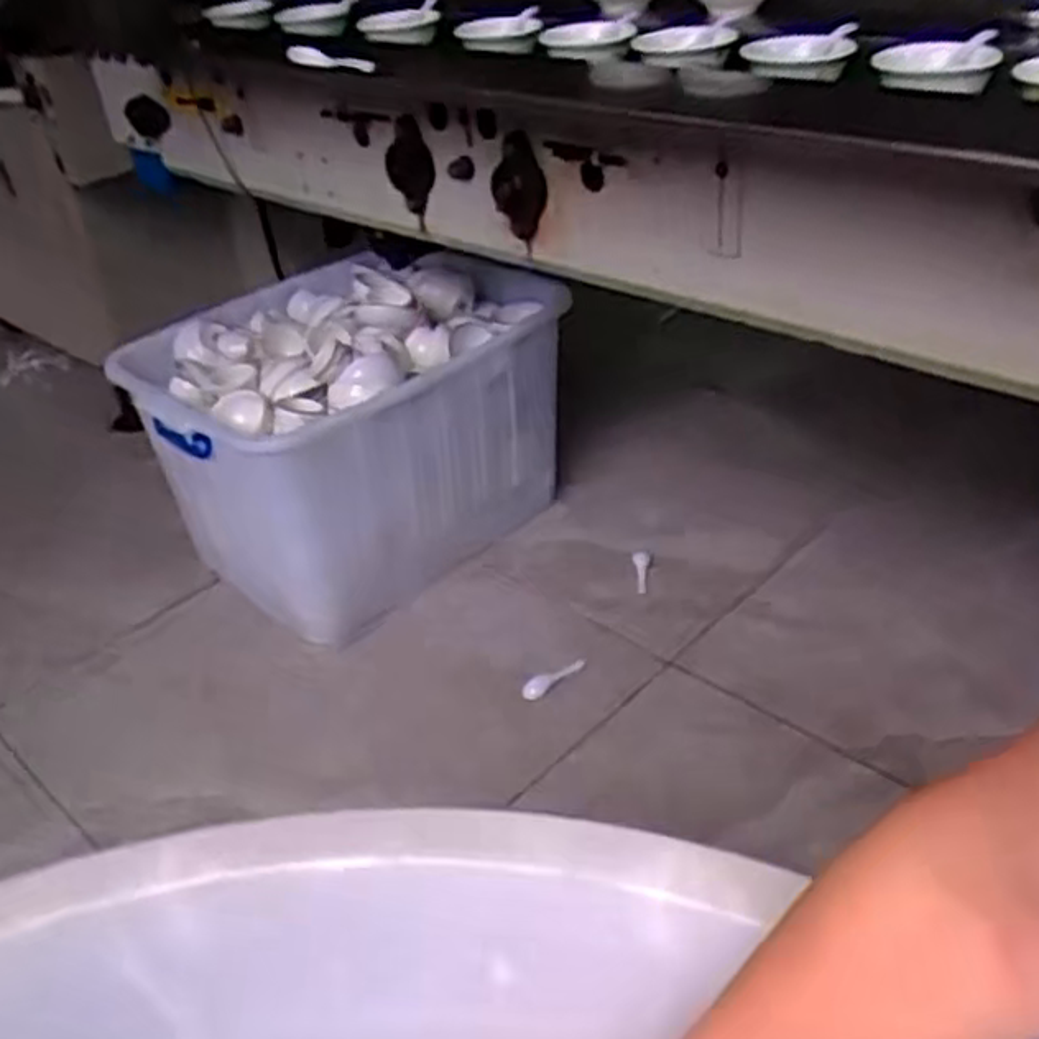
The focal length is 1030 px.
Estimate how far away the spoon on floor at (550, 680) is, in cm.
159.1
